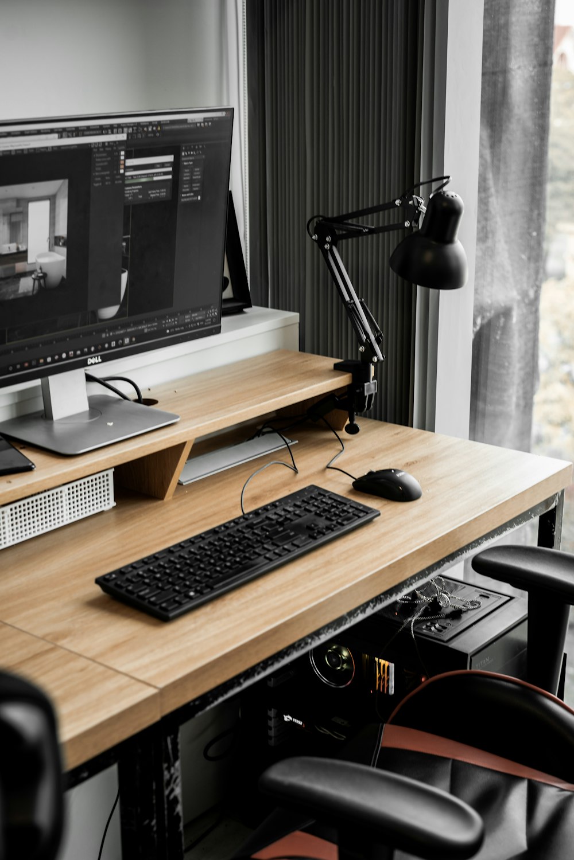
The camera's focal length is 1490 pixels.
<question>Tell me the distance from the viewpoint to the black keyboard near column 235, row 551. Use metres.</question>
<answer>2.14 m</answer>
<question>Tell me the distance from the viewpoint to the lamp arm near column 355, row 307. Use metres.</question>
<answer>2.63 m</answer>
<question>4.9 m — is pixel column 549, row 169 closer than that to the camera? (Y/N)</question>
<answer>Y</answer>
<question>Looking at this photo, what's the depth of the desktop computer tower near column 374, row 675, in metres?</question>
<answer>2.53 m</answer>
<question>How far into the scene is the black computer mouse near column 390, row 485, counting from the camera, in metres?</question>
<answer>2.35 m</answer>
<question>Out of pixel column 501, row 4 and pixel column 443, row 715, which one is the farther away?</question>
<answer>pixel column 501, row 4</answer>
